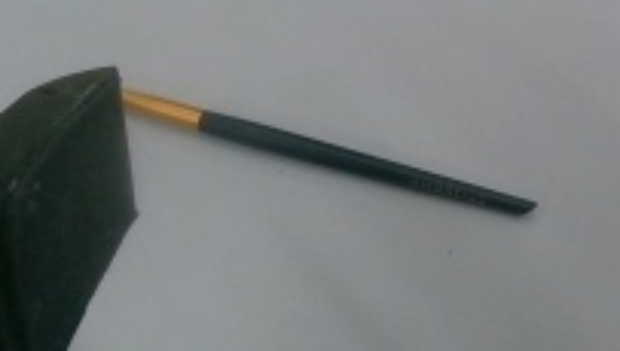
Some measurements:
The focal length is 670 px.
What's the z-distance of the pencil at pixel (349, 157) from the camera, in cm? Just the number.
21.2
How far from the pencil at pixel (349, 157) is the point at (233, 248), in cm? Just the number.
4.6
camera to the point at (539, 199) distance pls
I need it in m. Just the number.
0.205
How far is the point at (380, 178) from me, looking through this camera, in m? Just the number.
0.210
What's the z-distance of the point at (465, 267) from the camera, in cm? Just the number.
19.7
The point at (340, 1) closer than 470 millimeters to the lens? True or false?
True.
